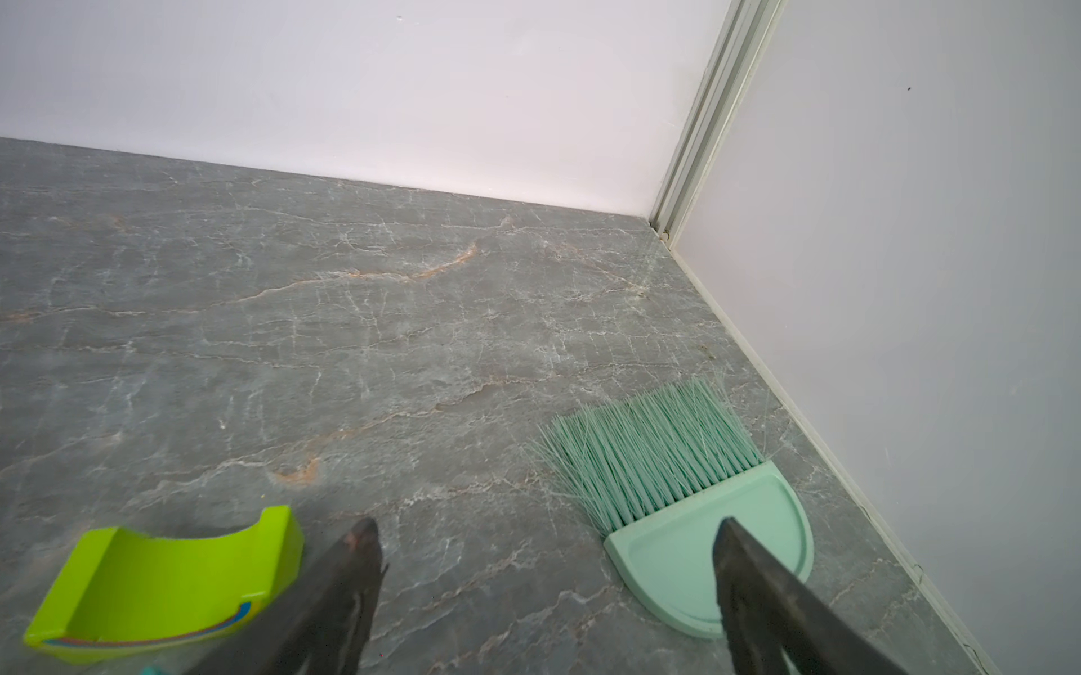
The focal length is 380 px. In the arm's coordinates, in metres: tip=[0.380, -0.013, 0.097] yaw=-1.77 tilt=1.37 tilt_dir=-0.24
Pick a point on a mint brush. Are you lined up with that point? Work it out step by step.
Mint brush: at (673, 462)
Spot straight below the gripper: (507, 647)
Gap right in the picture ~ 0.087 m
Gap up in the picture ~ 0.081 m
Picture right, in the arm's axes = (cos(yaw), sin(yaw)) = (cos(-1.77), sin(-1.77)) = (-0.198, -0.980)
Picture up, in the arm's axes = (-sin(yaw), cos(yaw)) = (0.980, -0.198)
Move = gap right * picture right + gap up * picture up = 0.087 * (-0.198, -0.980) + 0.081 * (0.980, -0.198) = (0.062, -0.101) m
Target = tip + move = (0.380, -0.013) + (0.062, -0.101) = (0.442, -0.114) m
Length of the move = sqrt(0.062**2 + (-0.101)**2) = 0.119 m
Lined up (within 0.02 m)? 0.119 >= 0.02, so no
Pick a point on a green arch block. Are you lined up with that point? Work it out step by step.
Green arch block: at (164, 578)
Spot straight below the gripper: (507, 647)
Gap right in the picture ~ -0.118 m
Gap up in the picture ~ 0.007 m
Picture right, in the arm's axes = (cos(yaw), sin(yaw)) = (cos(-1.77), sin(-1.77)) = (-0.198, -0.980)
Picture up, in the arm's axes = (-sin(yaw), cos(yaw)) = (0.980, -0.198)
Move = gap right * picture right + gap up * picture up = -0.118 * (-0.198, -0.980) + 0.007 * (0.980, -0.198) = (0.030, 0.114) m
Target = tip + move = (0.380, -0.013) + (0.030, 0.114) = (0.410, 0.101) m
Length of the move = sqrt(0.030**2 + 0.114**2) = 0.118 m
Lined up (within 0.02 m)? 0.118 >= 0.02, so no
